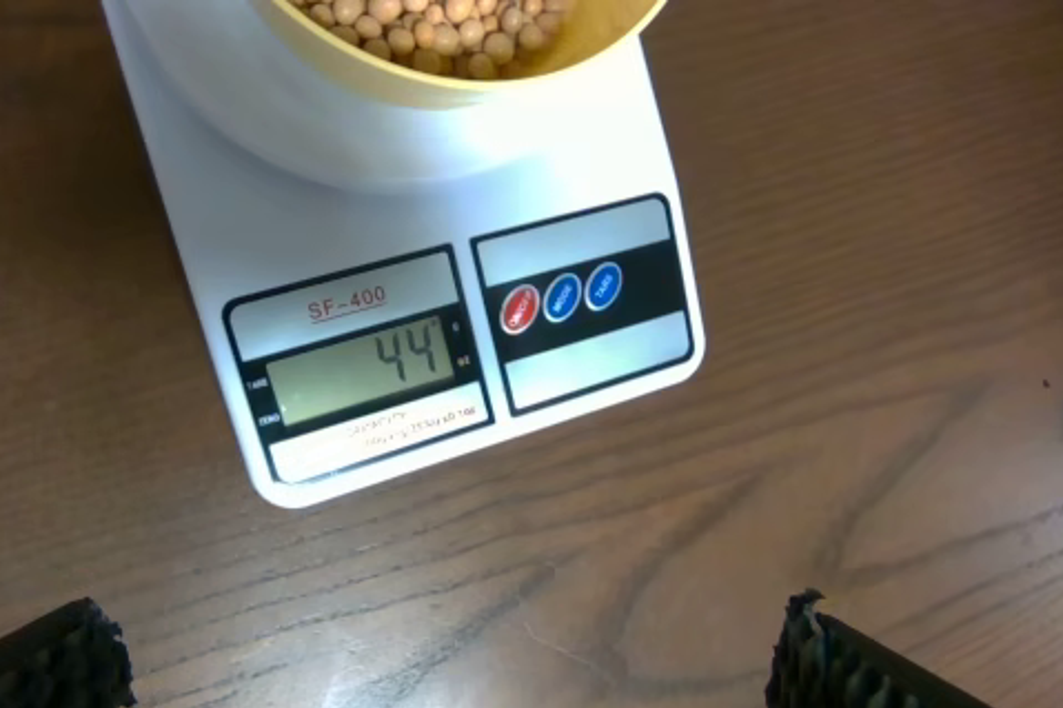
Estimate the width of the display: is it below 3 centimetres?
yes
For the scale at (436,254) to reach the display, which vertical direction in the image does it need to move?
down
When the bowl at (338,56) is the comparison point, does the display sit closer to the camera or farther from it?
farther
